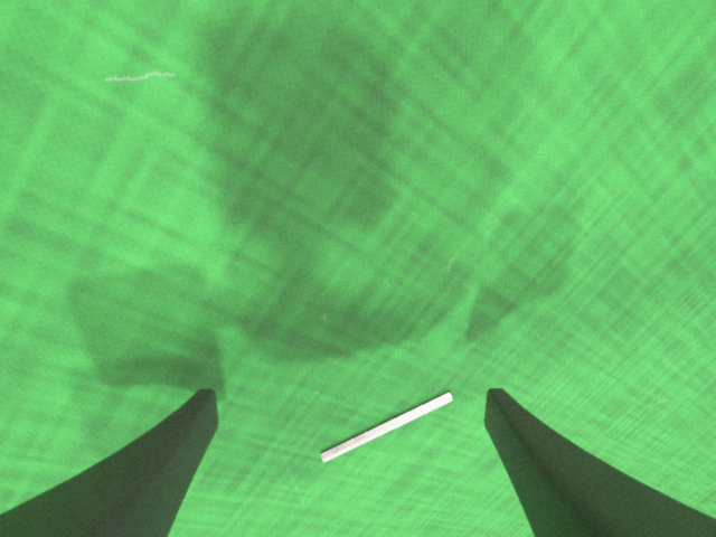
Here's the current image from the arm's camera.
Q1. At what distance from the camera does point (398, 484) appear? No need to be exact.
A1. The camera is 17 centimeters from point (398, 484).

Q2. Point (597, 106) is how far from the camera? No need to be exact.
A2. Around 11 centimeters.

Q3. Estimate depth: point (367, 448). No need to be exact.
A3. 16 centimeters from the camera.

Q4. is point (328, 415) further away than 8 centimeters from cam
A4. yes

